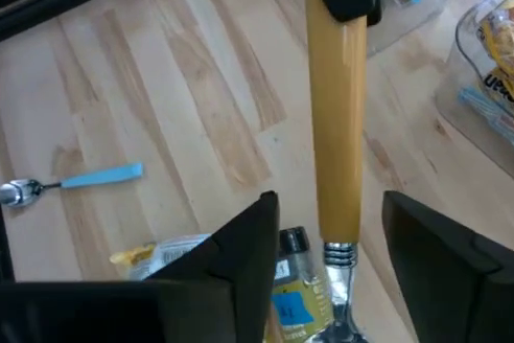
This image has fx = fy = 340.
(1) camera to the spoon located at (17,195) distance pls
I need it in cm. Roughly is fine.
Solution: 35 cm.
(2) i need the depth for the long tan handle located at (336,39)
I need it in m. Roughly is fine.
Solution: 0.09 m.
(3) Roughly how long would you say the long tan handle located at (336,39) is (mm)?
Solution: 66 mm.
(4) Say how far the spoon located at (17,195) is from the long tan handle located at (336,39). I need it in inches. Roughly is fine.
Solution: 16 in.
